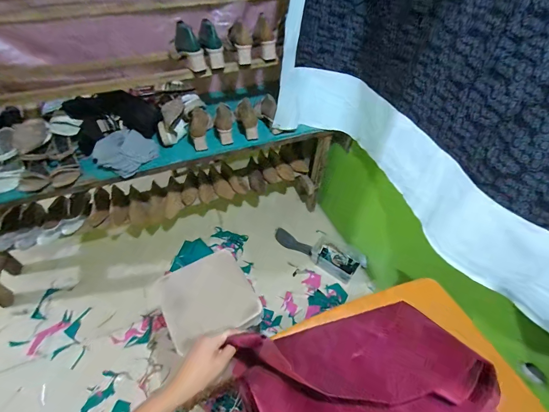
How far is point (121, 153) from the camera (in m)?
0.984
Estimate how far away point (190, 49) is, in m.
0.916
